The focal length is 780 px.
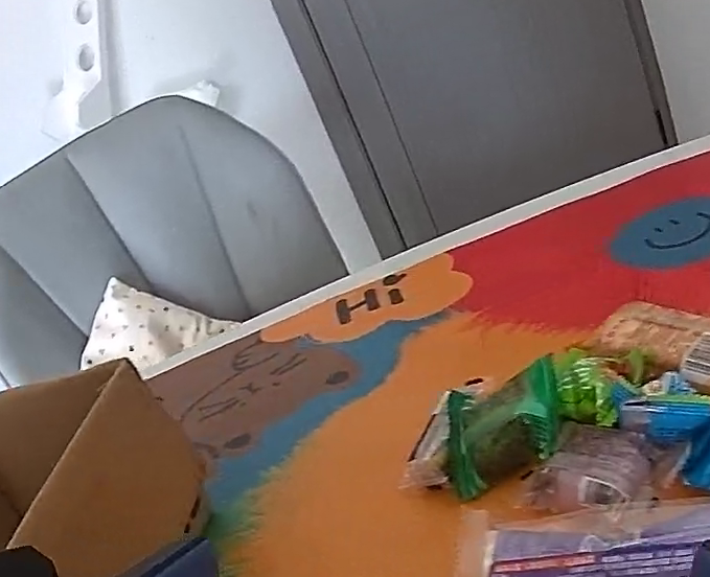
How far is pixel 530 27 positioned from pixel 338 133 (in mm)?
557

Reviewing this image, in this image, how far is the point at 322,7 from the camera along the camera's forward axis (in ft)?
6.028

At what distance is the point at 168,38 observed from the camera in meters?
1.847

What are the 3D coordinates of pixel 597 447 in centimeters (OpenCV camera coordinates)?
(9.7, 6.3, 29.8)

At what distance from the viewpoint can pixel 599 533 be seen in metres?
0.235

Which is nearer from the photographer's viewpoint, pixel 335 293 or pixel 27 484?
pixel 27 484

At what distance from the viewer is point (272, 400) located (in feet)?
1.606

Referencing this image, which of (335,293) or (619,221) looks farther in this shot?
(335,293)

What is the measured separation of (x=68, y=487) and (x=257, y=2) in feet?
5.634

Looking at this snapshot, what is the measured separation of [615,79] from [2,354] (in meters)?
1.659

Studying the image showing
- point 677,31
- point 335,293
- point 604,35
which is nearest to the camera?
point 335,293

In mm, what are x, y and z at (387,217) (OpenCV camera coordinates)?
(84, -187, 2063)

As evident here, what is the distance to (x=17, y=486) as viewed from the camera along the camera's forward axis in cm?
43.7

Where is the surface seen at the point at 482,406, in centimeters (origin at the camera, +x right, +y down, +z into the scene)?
(5.6, 5.2, 33.9)

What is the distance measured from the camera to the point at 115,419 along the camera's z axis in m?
0.346

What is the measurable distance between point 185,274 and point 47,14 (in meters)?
1.172

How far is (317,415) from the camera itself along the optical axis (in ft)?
1.487

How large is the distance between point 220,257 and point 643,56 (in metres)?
1.395

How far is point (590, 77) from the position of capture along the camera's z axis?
193.4 centimetres

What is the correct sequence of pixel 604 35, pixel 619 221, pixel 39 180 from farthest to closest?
pixel 604 35, pixel 39 180, pixel 619 221

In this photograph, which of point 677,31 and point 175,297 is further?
point 677,31

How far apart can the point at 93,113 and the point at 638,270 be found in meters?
1.631

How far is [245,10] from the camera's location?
1.836 meters
